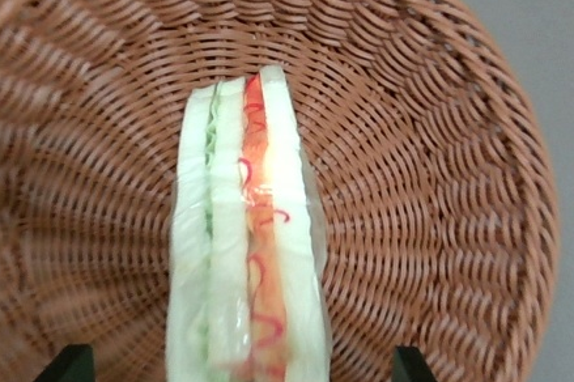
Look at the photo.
How far must I translate sideways so my jaws align with the basket seen at <33, 166>?
[A] 11.3cm left
[B] 11.3cm right
[A]
Is the gripper going to be short of the basket seen at <33, 166> even after moving 24cm in the direction it points?
[A] No
[B] Yes
[A]
